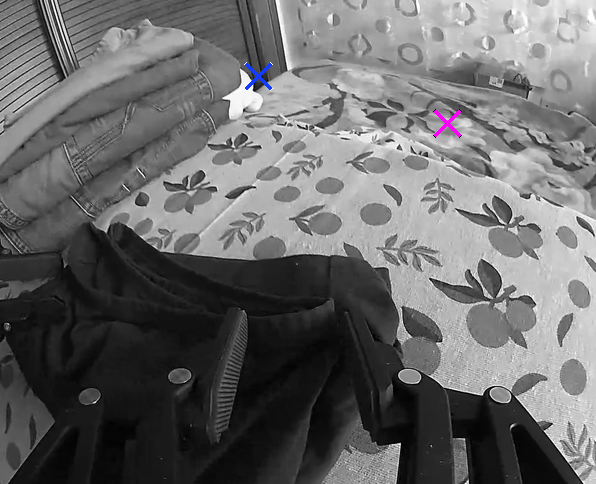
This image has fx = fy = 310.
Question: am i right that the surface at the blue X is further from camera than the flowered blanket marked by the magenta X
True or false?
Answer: true

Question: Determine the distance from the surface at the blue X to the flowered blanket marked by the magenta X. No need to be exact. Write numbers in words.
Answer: seventy-six centimetres

